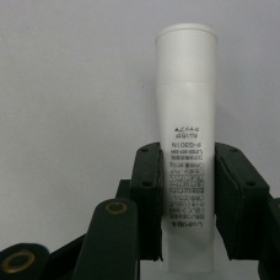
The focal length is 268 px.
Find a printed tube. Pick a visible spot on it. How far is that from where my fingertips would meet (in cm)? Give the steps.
Where the fingertips would meet: at (184, 162), depth ≈ 11.2 cm
Printed tube: at (186, 123), depth ≈ 8.2 cm
Ahead = object depth - fingertip depth = 8.2 - 11.2 = -3.0 cm
Right of the fingertips ≈ -0.2 cm
Down from the fingertips ≈ -1.4 cm
Total distance = sqrt(ahead^2 + right^2 + down^2) = sqrt((-3.0)^2 + (-0.2)^2 + (-1.4)^2) = 3.3 cm
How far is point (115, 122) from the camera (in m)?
0.145
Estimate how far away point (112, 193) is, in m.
0.139
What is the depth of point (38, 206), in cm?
14.2
